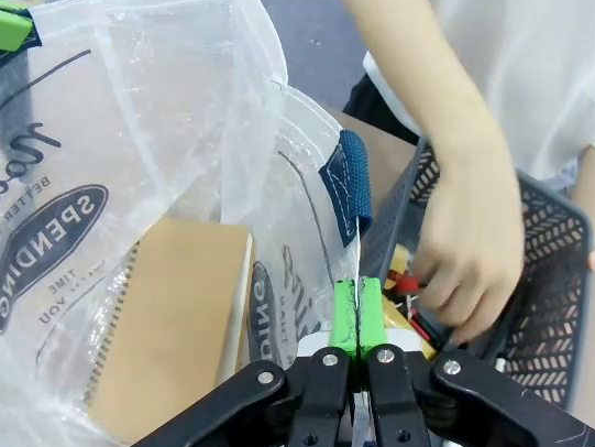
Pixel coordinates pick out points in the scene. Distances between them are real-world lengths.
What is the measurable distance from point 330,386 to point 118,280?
282mm

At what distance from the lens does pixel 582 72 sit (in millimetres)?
405

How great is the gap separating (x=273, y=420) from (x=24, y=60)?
0.236m

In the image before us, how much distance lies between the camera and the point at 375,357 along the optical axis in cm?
10.5

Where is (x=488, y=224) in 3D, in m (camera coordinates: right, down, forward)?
(0.149, 0.001, 0.286)

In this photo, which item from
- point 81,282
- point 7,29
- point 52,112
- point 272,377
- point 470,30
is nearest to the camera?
point 272,377

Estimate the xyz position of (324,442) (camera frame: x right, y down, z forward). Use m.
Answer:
(0.006, 0.049, 0.080)

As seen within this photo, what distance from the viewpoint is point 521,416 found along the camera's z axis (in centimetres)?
7.7

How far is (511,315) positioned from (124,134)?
0.525m

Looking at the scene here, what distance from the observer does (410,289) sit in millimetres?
438

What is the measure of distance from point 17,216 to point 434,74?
362 mm

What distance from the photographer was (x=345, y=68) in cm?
182.7

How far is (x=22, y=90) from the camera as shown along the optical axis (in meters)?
0.201

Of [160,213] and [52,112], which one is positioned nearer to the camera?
[52,112]

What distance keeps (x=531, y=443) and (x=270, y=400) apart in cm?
6.6

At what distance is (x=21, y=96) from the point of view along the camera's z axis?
20.4cm

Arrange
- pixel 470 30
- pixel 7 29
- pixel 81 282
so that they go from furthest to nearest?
pixel 470 30 → pixel 81 282 → pixel 7 29

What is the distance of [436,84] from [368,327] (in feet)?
0.879

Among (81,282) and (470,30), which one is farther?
(470,30)

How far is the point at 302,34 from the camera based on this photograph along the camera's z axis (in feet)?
6.077

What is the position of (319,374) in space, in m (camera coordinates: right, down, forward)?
(0.006, 0.040, 0.101)

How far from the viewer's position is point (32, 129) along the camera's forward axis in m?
0.225
